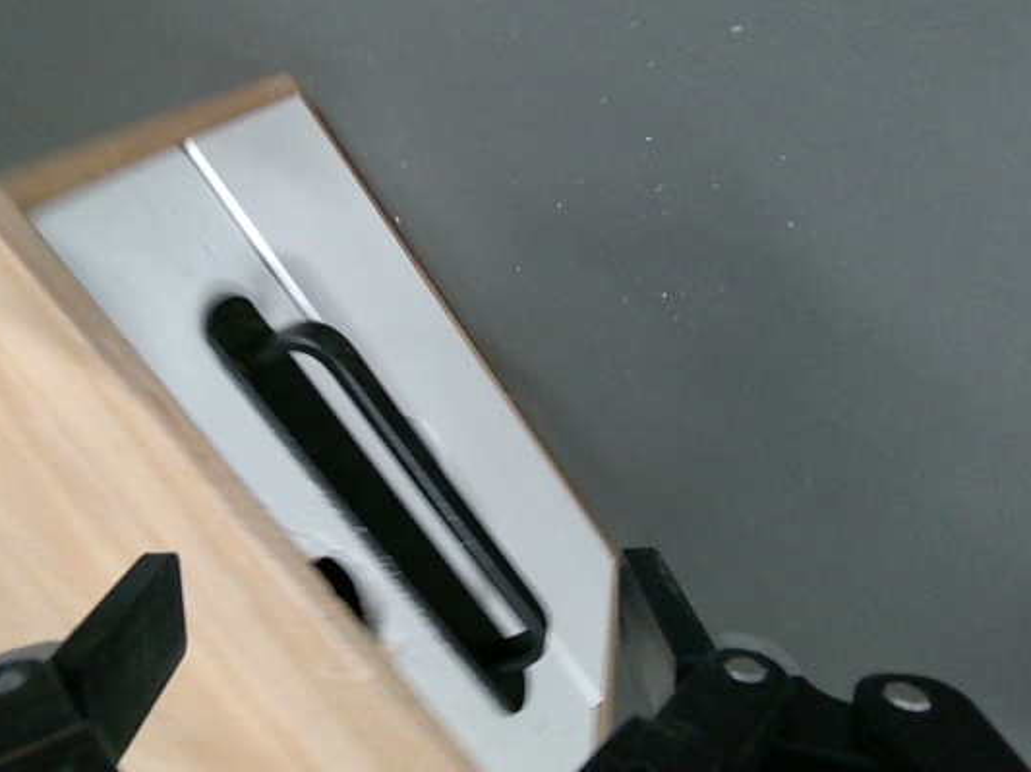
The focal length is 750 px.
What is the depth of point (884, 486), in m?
0.402
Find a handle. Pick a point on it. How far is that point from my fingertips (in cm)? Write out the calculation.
Where the fingertips would meet: at (403, 599), depth ≈ 16.4 cm
Handle: at (254, 351), depth ≈ 25.7 cm
Forward = object depth − fingertip depth = 25.7 − 16.4 = 9.3 cm
Right of the fingertips ≈ -5.7 cm
Down from the fingertips ≈ -5.0 cm
Total distance = √(forward² + right² + down²) = √(9.3² + (-5.7)² + (-5.0)²) = 12.0 cm
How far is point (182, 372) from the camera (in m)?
0.230
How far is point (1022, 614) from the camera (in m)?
0.415
